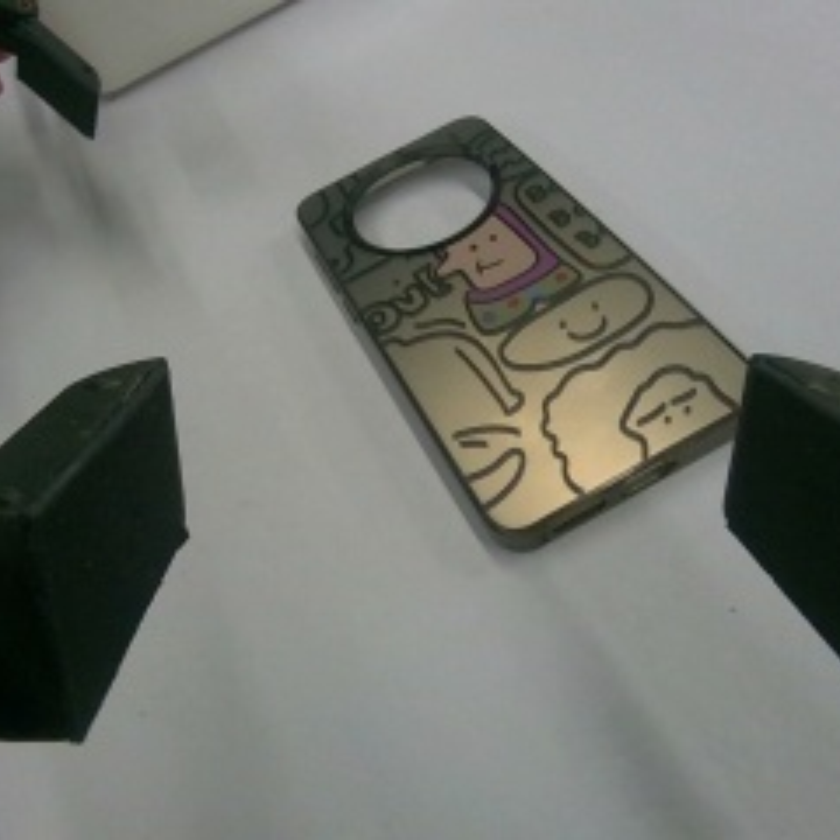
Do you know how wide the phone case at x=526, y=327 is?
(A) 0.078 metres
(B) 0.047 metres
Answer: (A)
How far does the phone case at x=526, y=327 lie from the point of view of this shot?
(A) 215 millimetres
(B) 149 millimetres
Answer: (A)
